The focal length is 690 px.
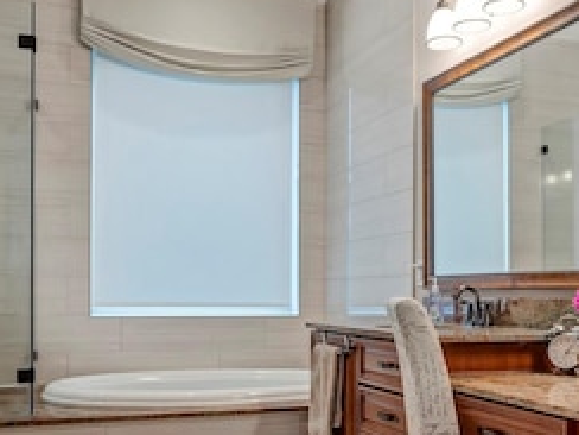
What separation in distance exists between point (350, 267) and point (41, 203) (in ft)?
5.65

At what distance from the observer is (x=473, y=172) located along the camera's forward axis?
2.93 m

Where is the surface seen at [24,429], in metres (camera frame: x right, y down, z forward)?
(-1.00, 0.81, 2.62)

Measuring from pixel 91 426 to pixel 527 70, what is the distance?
218cm

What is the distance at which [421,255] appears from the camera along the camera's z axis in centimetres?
326

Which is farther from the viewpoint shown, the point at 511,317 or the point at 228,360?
the point at 228,360

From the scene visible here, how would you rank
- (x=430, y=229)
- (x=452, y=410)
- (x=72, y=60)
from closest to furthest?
(x=452, y=410) < (x=430, y=229) < (x=72, y=60)

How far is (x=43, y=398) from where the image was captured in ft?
10.0

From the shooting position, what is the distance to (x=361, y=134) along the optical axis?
3927 millimetres

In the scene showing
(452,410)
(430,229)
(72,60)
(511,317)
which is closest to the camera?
(452,410)

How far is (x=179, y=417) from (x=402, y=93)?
74.1 inches

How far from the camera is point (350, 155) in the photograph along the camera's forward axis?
160 inches

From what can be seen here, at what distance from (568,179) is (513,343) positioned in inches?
26.7

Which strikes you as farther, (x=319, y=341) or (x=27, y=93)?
(x=27, y=93)

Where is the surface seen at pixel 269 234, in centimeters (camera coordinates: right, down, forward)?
(-11, 11, 423)

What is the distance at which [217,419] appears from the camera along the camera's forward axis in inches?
113

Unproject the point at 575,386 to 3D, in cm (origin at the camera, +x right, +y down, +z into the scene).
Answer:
(78, 46, 182)

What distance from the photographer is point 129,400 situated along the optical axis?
289 cm

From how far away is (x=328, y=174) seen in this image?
4.33 m

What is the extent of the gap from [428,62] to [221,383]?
6.66 ft

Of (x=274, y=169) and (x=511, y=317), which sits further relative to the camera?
(x=274, y=169)

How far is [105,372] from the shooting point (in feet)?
12.5

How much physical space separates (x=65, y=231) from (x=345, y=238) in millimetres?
1563
